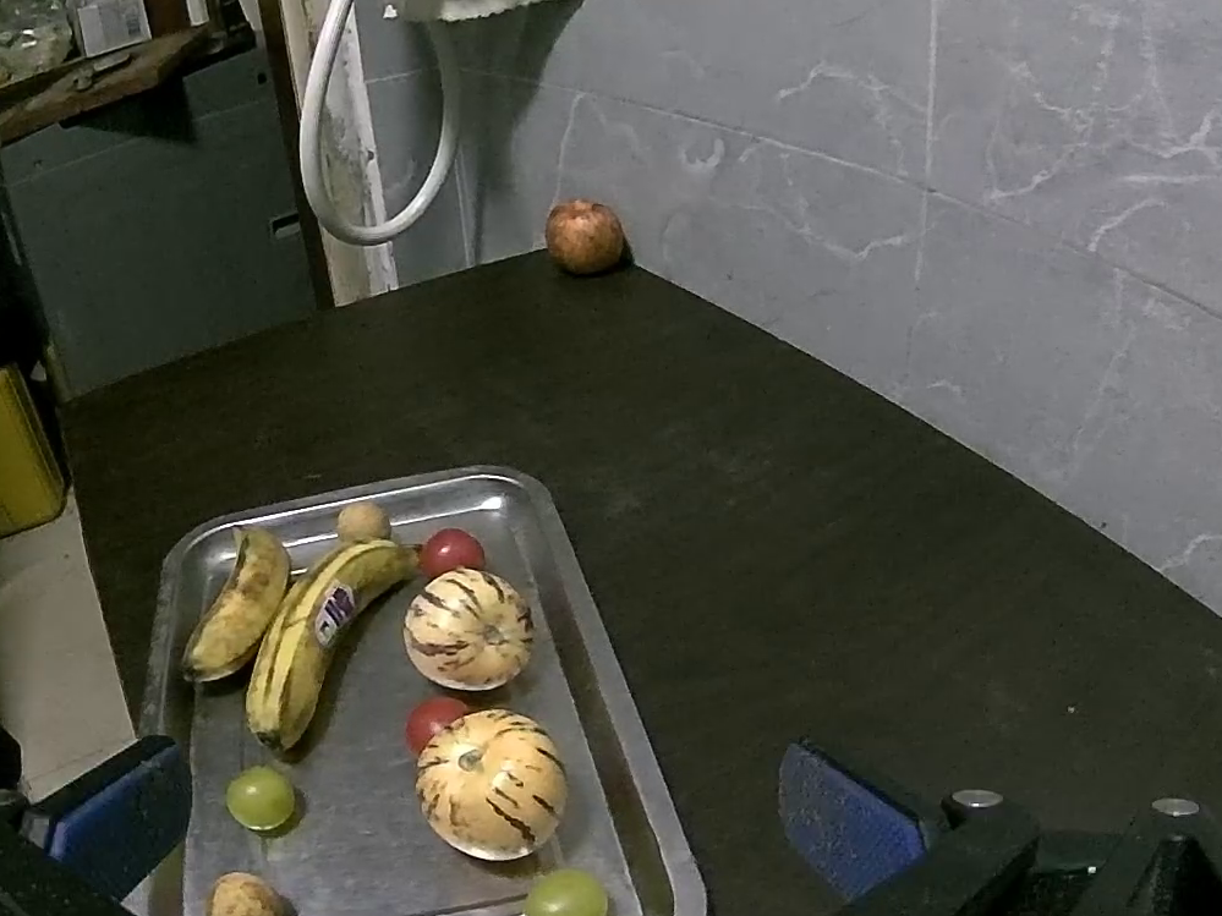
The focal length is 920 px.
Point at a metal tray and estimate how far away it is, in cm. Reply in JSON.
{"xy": [389, 910], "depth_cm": 31.2}
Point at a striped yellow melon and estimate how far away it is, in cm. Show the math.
Location: (471, 634)
Edge pixels: (404, 629), (532, 629)
Size in pixels = 532 - 404 = 128 px
Physical size: about 5.3 cm
Distance = focal length * physical size / size in pixels = 920 * 5.3 / 128 = 38.1 cm
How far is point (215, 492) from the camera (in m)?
0.539
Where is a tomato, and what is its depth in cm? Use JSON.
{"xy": [450, 546], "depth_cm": 43.2}
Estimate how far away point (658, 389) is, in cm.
57.8
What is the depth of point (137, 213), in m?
1.181
